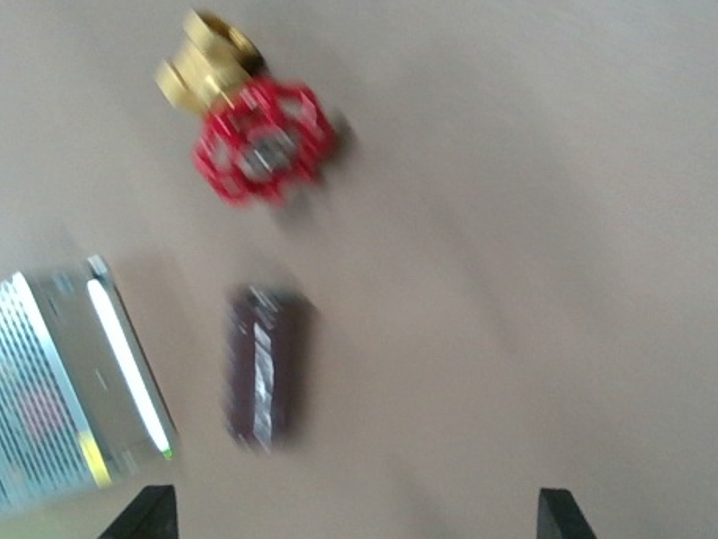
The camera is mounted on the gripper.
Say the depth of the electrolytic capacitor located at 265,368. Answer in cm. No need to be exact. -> 25
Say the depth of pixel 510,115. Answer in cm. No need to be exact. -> 21
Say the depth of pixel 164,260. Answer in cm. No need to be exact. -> 30
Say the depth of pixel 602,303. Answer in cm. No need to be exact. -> 20
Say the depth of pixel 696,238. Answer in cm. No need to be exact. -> 19
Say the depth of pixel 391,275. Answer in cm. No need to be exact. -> 24
